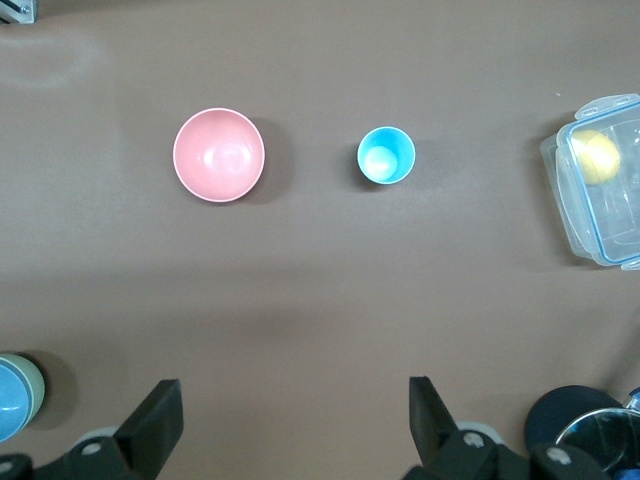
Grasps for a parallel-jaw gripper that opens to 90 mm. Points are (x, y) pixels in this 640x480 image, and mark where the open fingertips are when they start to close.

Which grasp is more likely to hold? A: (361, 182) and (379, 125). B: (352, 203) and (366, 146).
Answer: A

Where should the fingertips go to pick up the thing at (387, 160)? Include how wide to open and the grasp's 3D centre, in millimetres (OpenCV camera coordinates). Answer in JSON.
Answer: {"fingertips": [[357, 139], [416, 150]], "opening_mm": 88, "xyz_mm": [94, -141, 564]}

